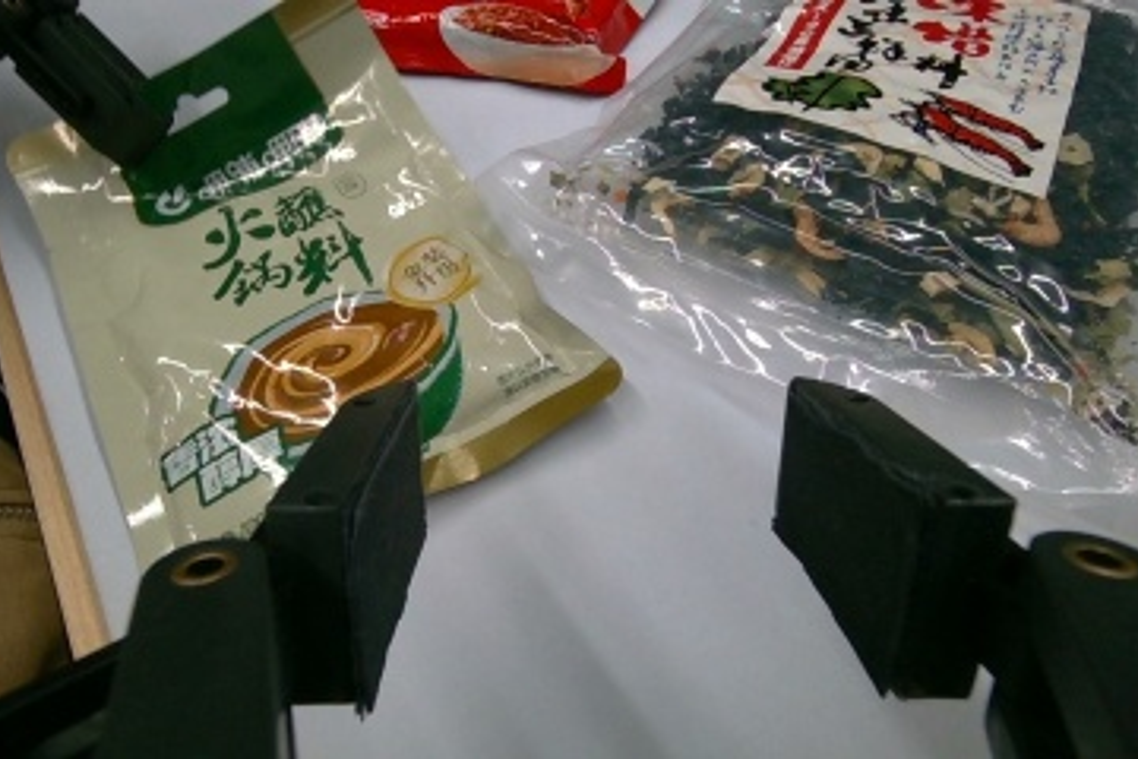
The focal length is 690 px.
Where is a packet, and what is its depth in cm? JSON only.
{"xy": [301, 298], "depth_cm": 20.0}
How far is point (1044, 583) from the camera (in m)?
0.062
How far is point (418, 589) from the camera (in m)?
0.163
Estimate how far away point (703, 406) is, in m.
0.187
